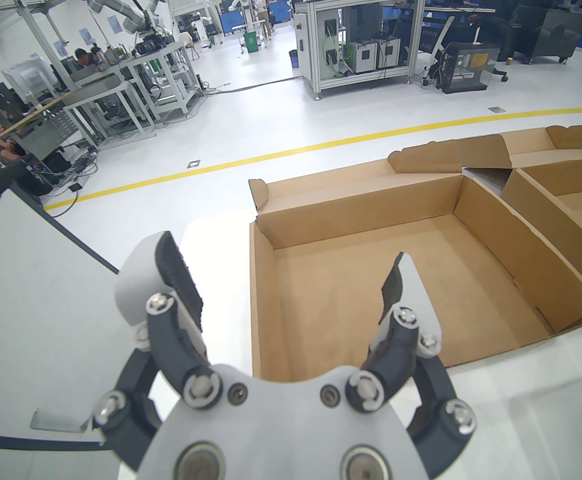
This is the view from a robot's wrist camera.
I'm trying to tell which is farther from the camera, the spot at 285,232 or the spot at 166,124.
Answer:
The spot at 166,124.
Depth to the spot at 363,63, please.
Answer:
2555 millimetres.
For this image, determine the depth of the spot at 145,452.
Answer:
55 millimetres.
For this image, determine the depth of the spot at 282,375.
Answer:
214 millimetres.
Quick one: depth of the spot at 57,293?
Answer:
404 millimetres.
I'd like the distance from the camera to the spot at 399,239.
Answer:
326 millimetres.
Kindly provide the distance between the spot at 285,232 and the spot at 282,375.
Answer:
195 millimetres.
